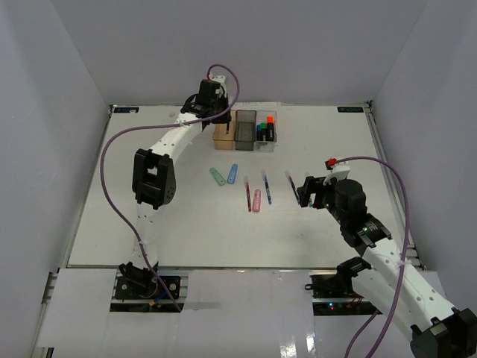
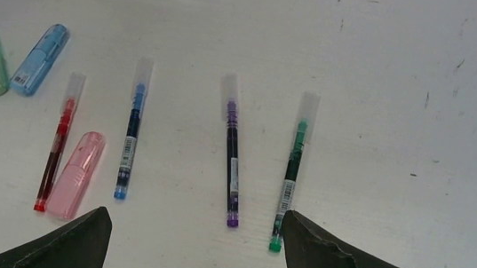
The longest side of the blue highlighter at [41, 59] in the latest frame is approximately 0.09 meters.
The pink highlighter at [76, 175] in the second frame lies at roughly 0.31 meters from the camera.
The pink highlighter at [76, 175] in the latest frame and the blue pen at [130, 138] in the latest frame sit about 0.06 meters from each other.
